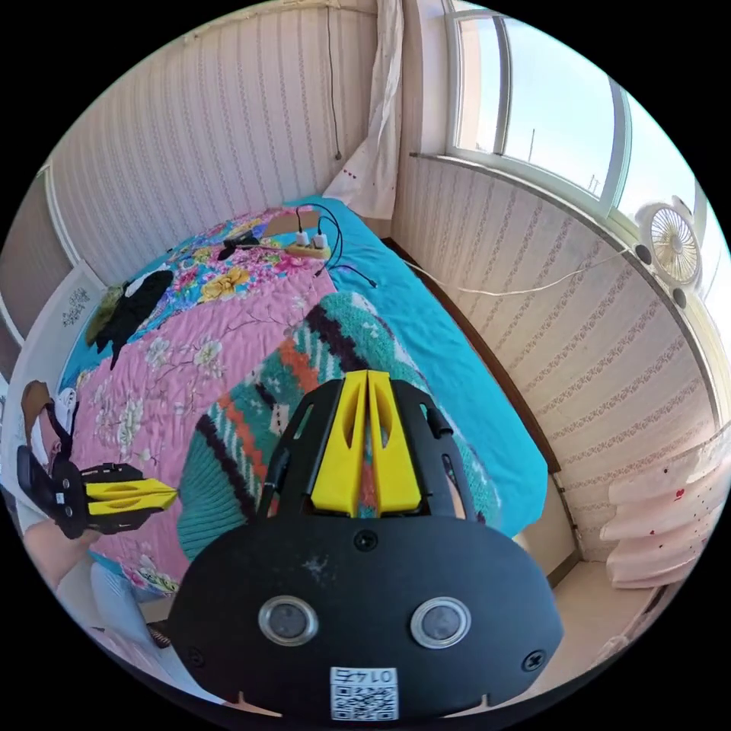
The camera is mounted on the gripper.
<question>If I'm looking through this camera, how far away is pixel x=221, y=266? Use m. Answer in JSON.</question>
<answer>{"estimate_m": 0.697}</answer>
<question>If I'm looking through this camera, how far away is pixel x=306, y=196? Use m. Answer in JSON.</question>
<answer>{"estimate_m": 1.130}</answer>
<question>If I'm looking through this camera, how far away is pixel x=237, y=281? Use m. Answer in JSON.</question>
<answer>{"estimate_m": 0.629}</answer>
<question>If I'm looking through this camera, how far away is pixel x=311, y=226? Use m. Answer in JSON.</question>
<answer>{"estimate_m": 0.823}</answer>
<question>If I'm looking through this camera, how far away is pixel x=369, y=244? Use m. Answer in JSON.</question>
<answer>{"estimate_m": 0.685}</answer>
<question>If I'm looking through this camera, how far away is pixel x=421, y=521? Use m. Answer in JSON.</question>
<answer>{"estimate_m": 0.047}</answer>
